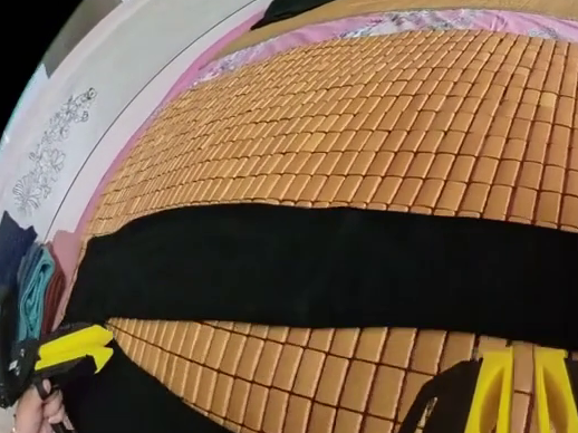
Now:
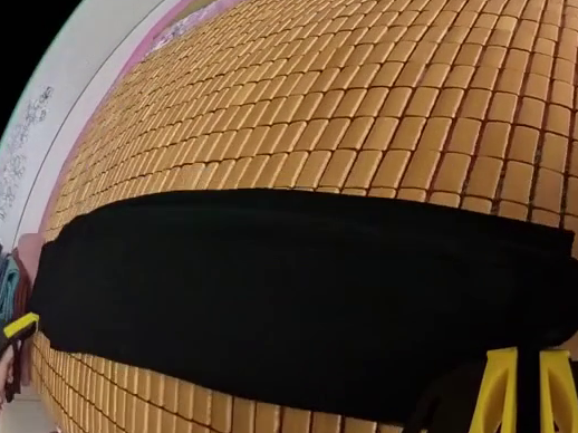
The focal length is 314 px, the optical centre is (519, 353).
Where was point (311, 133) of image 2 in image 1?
[388, 188]
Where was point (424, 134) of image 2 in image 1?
[489, 199]
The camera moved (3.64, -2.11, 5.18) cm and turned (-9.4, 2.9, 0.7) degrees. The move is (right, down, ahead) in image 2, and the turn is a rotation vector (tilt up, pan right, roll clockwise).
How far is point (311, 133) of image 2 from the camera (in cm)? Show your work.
In image 1: (388, 188)
Lens distortion: too large to triangulate
Depth ≈ 22.9 cm
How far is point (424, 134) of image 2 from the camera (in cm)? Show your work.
In image 1: (489, 199)
Lens distortion: too large to triangulate
Depth ≈ 24.1 cm
